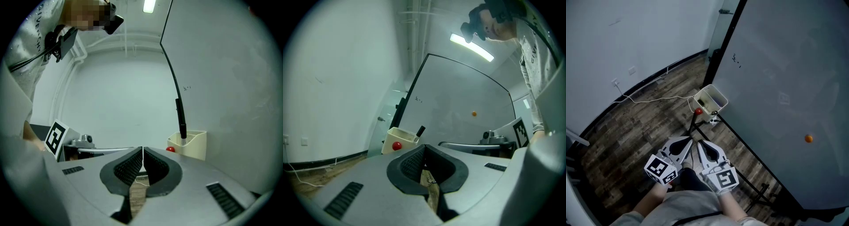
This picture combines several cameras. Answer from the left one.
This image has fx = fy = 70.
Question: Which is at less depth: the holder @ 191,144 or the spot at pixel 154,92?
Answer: The holder @ 191,144

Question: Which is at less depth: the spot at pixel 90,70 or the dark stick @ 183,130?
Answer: The dark stick @ 183,130

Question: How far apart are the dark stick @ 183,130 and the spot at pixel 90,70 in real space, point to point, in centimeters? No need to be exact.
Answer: 251 centimeters

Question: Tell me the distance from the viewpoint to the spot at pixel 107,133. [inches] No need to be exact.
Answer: 49 inches

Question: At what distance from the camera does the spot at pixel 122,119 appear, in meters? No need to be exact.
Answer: 1.35 meters

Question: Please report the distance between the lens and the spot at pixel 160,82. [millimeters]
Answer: 1686 millimeters

